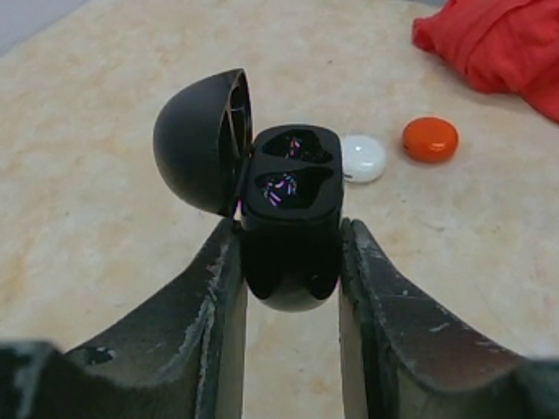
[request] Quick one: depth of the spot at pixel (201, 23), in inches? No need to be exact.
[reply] about 29 inches
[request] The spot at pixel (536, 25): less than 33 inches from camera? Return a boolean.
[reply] true
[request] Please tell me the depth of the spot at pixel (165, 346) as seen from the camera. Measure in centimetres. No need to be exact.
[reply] about 8 centimetres
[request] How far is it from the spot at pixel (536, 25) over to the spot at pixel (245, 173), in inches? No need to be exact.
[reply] about 21 inches
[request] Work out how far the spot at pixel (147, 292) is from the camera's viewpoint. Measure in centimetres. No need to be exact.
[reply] about 46 centimetres
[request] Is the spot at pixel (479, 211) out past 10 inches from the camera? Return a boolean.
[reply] true
